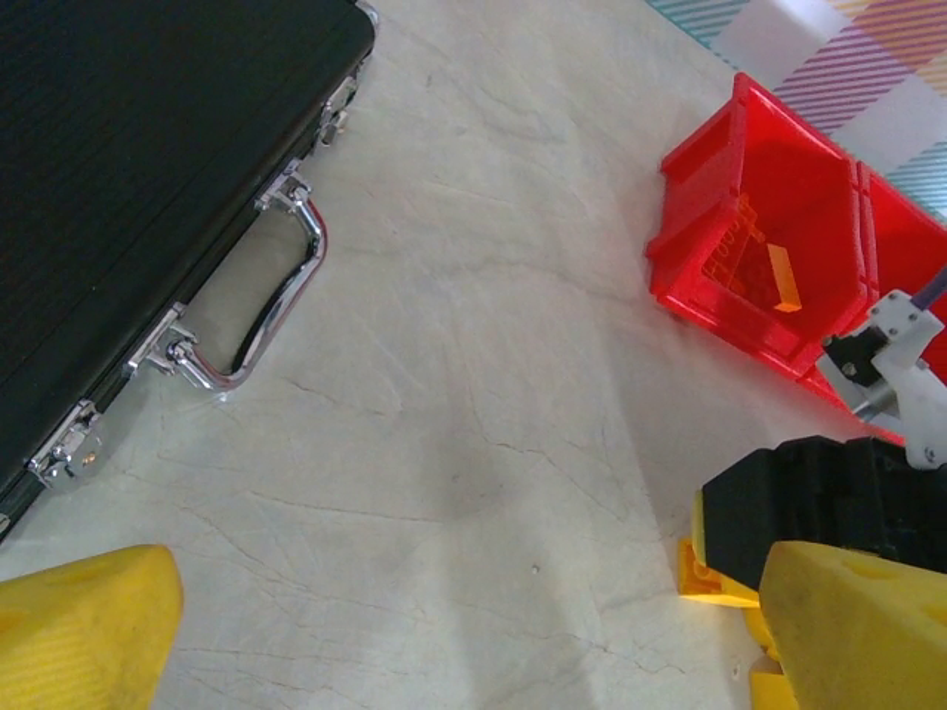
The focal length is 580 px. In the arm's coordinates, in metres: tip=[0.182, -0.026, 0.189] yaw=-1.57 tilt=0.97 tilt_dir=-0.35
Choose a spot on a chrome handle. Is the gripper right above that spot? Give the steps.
Chrome handle: pixel (275, 298)
Spot straight below the gripper: (277, 606)
Error right in the image ≈ -0.020 m
Error up in the image ≈ 0.134 m
Image right, in the arm's axes = (cos(yaw), sin(yaw)) = (cos(-1.57), sin(-1.57)) = (0.001, -1.000)
Image up, in the arm's axes = (-sin(yaw), cos(yaw)) = (1.000, 0.001)
Move = error right · image right + error up · image up = -0.020 · (0.001, -1.000) + 0.134 · (1.000, 0.001) = (0.134, 0.020) m
Target = tip + move = (0.182, -0.026) + (0.134, 0.020) = (0.316, -0.006) m
Length of the move = √(0.134² + 0.020²) = 0.135 m
Lined up (within 0.02 m)? 0.135 ≥ 0.02, so no
